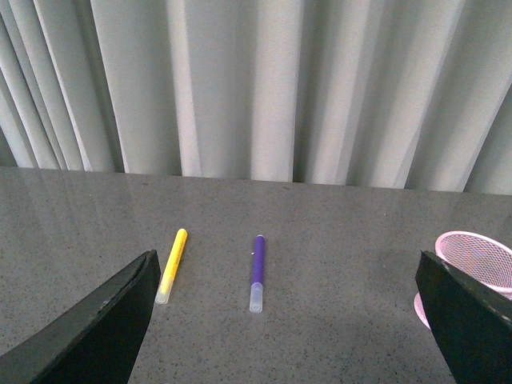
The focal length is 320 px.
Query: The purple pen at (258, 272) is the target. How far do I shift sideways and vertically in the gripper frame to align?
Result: left by 0.6 cm and down by 23.5 cm
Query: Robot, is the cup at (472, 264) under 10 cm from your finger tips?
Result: no
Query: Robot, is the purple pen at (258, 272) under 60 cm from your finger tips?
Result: yes
